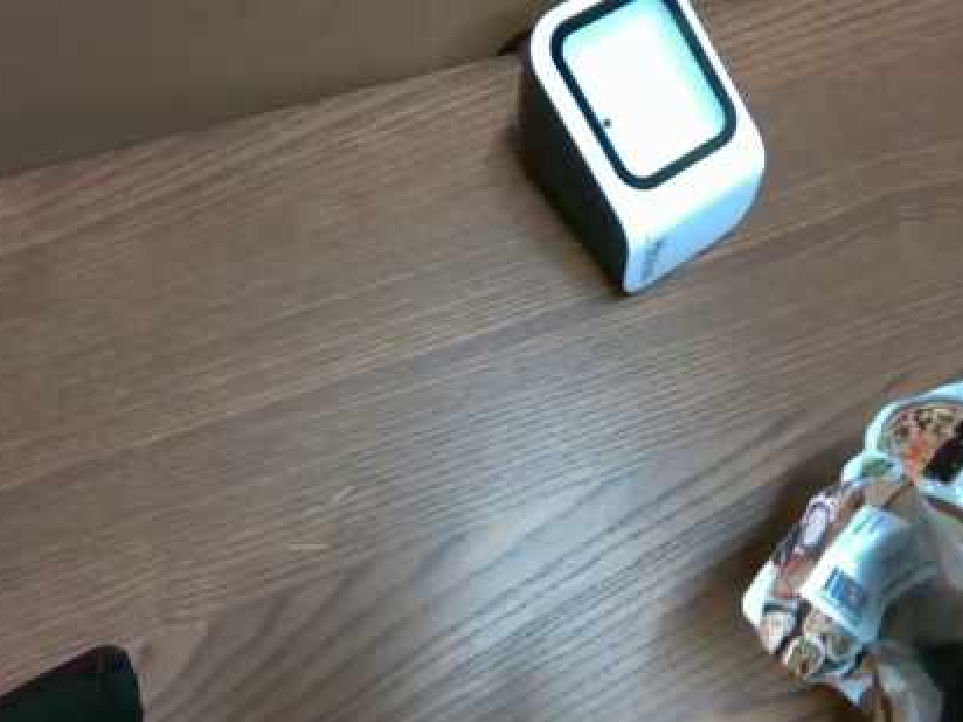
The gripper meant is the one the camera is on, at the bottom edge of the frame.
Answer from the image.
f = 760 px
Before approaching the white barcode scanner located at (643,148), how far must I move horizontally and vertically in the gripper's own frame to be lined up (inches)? right: 2.1; up: 1.3
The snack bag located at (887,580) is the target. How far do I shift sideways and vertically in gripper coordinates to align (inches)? right: 5.4; down: 4.4
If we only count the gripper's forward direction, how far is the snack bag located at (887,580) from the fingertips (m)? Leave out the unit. 0.165
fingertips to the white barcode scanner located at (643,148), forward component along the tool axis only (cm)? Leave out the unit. 30.2
